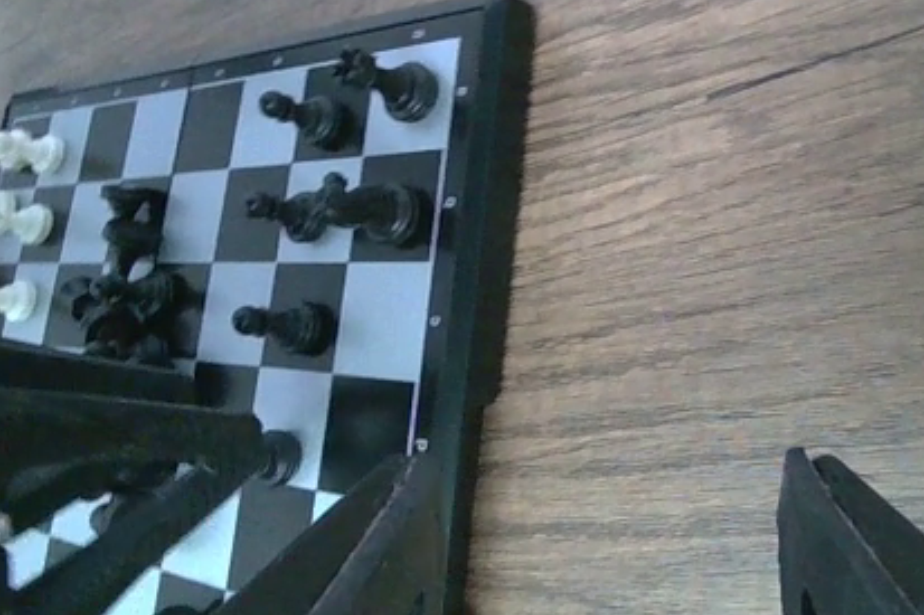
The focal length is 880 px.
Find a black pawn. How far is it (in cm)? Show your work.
Pixel: (408, 88)
Opposite edges: (347, 50), (430, 106)
Span in pixels = √((430 - 347)² + (106 - 50)²) = 100 px
True span ≈ 2.7 cm
Depth = focal length × true span / span in pixels = 880 × 2.7 / 100 = 23.8 cm
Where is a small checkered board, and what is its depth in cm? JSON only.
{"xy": [408, 374], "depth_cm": 23.1}
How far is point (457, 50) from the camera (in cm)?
24.8
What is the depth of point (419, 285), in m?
0.236
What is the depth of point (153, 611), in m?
0.262
